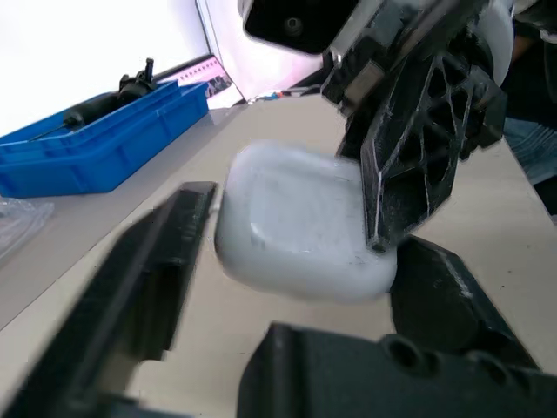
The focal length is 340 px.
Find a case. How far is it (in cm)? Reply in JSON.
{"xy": [299, 226], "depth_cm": 8.4}
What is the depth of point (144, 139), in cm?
51.4
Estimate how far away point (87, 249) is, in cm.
34.4
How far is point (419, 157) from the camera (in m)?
0.09
